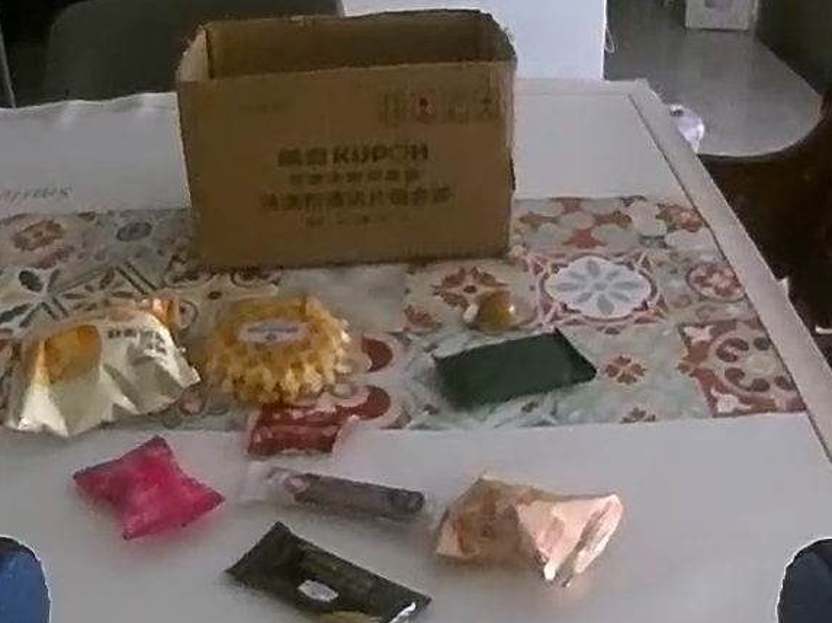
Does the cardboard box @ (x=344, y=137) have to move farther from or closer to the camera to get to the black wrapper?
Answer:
Closer
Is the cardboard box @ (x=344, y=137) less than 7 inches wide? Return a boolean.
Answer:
False
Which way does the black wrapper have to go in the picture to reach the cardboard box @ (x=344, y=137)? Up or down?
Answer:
Up
